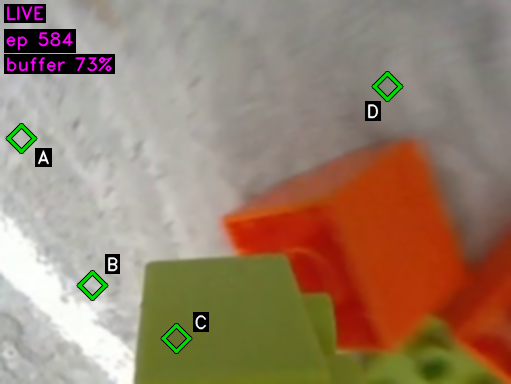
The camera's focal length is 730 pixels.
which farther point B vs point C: point B
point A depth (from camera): 15.6 centimetres
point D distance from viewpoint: 15.3 centimetres
